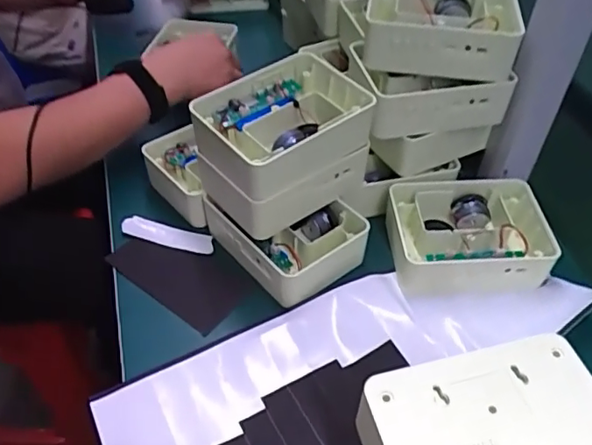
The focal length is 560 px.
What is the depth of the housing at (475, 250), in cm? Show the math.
Endpoints: (389, 244), (554, 235)
Real span ≈ 16.2 cm
Span in the image = √((554 - 389)² + (244 - 235)²) = 165 px
Distance = focal length × real span / span in the image = 560 × 16.2 / 165 = 55.0 cm
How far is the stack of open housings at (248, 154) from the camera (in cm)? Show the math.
Endpoints: (201, 182), (375, 101)
Real span ≈ 18.4 cm
Span in the image = √((375 - 201)² + (182 - 101)²) = 192 px
Distance = focal length × real span / span in the image = 560 × 18.4 / 192 = 53.7 cm
